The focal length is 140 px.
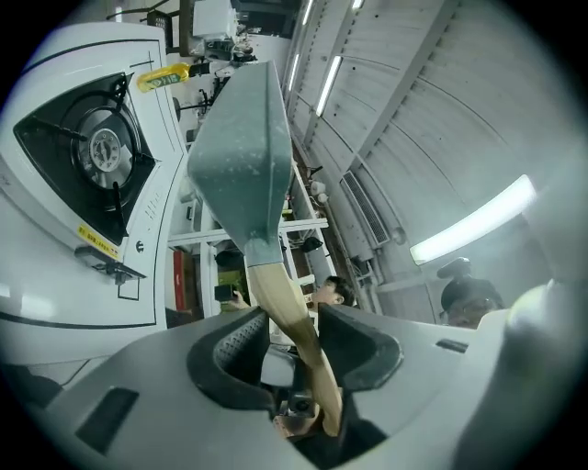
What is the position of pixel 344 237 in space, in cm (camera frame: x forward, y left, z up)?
(225.7, -85.5, -2.8)

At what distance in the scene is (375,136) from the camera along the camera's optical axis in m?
1.584

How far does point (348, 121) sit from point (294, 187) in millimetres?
1687

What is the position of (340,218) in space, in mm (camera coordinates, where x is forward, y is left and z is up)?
(2308, -810, 304)

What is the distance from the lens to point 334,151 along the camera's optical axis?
8.541ft

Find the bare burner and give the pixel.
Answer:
(92,147)

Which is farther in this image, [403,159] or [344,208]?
[344,208]

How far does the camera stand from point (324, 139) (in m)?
2.828

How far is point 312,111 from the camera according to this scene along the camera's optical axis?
2.490 metres

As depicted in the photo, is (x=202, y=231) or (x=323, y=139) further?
(x=323, y=139)

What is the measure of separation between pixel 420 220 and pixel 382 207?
1.977 ft

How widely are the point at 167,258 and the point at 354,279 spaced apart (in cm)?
248.5

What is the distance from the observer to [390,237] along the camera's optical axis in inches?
67.53

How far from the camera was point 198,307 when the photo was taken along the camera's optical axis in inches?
52.43

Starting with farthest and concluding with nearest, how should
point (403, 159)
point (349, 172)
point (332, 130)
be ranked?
point (332, 130), point (349, 172), point (403, 159)

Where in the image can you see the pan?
(241, 156)

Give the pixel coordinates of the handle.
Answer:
(275, 294)

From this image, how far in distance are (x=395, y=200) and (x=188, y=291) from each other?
9.213 feet

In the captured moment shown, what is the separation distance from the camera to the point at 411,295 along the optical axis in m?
1.402

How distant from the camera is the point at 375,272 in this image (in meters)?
1.804
